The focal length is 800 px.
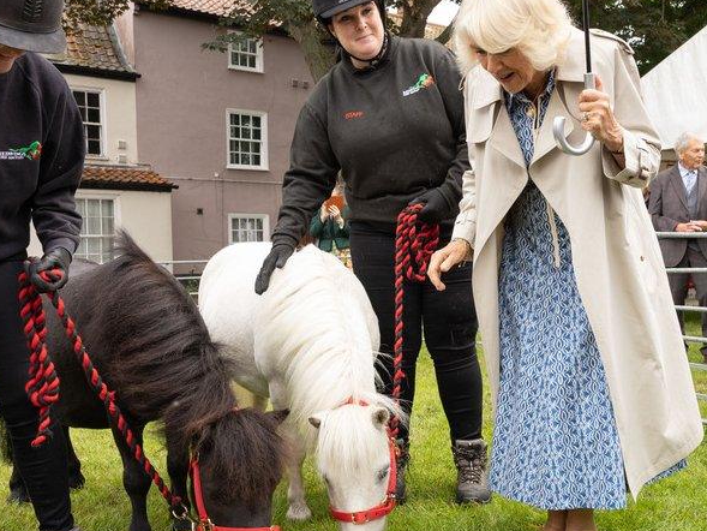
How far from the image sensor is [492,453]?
10.2 feet

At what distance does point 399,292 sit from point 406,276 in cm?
13

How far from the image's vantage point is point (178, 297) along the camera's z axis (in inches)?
128

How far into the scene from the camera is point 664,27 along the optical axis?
17653 millimetres

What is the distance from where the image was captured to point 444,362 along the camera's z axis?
12.9 ft

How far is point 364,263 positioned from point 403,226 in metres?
0.41

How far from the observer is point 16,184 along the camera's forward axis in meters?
2.96

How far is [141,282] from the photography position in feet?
10.7

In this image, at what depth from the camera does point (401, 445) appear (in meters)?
3.93

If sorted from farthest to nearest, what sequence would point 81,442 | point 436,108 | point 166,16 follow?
point 166,16 > point 81,442 > point 436,108

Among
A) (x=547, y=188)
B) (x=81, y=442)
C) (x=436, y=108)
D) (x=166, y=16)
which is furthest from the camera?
(x=166, y=16)

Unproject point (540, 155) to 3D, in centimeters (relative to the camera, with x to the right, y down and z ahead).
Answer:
(66, -39, 277)

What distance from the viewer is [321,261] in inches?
144

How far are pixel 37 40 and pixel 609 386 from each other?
2171 millimetres

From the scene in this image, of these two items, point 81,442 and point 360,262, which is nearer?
point 360,262

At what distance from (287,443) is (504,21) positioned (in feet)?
5.20

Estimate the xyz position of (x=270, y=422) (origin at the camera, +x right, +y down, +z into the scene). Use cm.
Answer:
(-28, 54, 280)

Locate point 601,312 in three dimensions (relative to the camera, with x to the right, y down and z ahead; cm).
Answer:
(86, 16, 268)

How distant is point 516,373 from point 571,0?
14474 mm

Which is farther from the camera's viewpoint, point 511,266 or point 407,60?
point 407,60

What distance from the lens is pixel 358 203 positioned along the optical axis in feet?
13.0

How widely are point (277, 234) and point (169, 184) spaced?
20548 millimetres

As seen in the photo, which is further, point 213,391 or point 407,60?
point 407,60
